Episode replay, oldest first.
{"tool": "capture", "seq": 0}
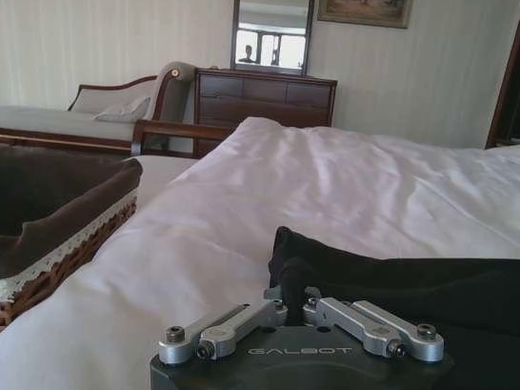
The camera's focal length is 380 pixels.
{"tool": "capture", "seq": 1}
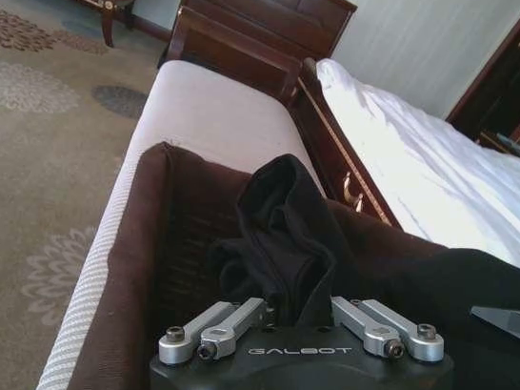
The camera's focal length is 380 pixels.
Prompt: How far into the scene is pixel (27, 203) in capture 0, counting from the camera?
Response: 1.9 feet.

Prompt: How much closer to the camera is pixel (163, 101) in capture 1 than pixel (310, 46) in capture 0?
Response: 8.1 feet.

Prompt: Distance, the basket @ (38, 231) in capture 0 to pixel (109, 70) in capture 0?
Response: 12.0 feet.

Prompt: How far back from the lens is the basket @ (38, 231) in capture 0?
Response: 1.0 feet.

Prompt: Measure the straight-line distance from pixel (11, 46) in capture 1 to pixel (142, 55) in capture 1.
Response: 2.8 feet.

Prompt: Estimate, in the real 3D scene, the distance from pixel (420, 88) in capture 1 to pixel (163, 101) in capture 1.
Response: 10.7 feet.

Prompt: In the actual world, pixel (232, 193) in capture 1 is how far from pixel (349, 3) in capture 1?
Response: 9.3 feet.

